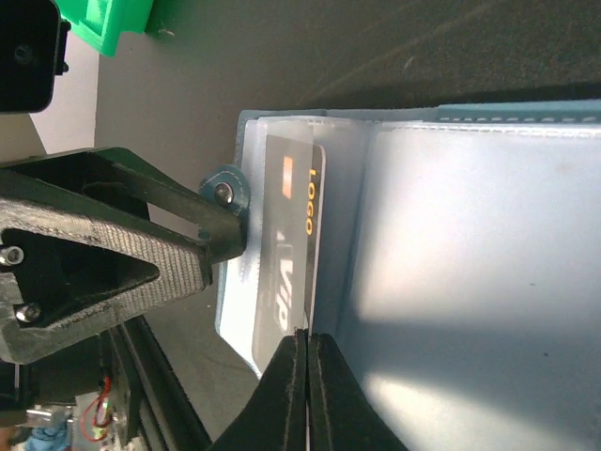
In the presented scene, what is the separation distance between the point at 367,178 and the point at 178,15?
0.21 m

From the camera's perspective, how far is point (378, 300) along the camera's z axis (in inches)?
3.76

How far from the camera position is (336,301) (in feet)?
0.35

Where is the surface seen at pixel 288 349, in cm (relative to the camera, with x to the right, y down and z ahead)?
(-0.2, 2.7, 8.1)

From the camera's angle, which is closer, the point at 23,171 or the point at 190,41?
the point at 23,171

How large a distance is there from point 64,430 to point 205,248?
799 mm

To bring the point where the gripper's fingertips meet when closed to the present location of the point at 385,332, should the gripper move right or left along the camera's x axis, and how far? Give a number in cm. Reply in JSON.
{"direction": "right", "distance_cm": 2.0}

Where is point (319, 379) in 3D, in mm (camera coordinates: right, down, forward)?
(4, 28, 68)

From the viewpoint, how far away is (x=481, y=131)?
73 millimetres

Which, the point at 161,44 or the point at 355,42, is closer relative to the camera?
the point at 355,42

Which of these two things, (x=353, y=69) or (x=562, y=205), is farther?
(x=353, y=69)

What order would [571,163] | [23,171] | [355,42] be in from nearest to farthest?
[571,163]
[355,42]
[23,171]

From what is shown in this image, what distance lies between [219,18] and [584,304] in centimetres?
19.6

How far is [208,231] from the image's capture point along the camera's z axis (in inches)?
5.61

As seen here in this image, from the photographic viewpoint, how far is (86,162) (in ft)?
0.52

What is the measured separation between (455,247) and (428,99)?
0.04m

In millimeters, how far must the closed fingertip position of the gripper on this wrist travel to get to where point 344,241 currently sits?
32

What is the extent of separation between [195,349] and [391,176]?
0.16 meters

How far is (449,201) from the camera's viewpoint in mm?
79

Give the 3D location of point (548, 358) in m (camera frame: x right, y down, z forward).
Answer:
(0.045, 0.023, 0.064)

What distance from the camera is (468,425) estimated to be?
76 millimetres

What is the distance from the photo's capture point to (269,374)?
2.76 inches

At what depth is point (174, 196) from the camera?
148 mm

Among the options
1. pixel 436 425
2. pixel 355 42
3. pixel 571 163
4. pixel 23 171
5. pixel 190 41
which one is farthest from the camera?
pixel 190 41

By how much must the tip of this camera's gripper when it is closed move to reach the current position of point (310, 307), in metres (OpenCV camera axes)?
(0.001, -0.010, 0.011)

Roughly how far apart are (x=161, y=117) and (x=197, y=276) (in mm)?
188

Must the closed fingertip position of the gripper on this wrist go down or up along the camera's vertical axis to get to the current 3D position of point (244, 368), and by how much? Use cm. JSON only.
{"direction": "down", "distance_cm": 2.9}
